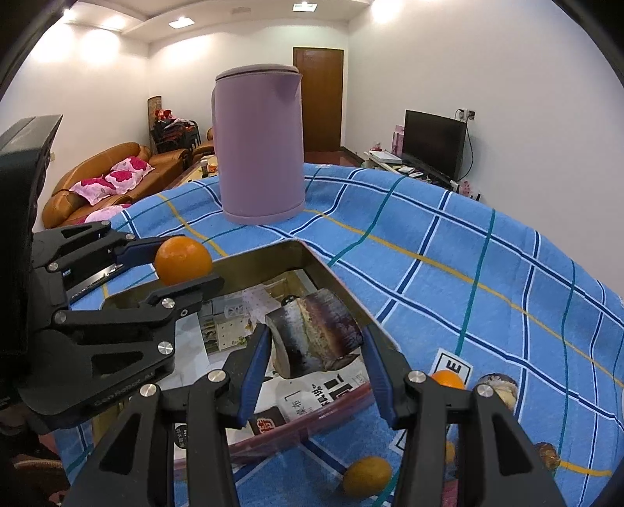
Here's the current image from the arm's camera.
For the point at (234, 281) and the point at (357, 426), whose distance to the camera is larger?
The point at (234, 281) is further away.
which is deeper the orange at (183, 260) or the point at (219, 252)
the point at (219, 252)
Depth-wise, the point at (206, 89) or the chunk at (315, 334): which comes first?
Should be the chunk at (315, 334).
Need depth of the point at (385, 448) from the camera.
Estimated at 11.8 cm.
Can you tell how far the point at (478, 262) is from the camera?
Somewhere near 24.9 cm.
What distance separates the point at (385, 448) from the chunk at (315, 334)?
Roughly 10.0 cm.
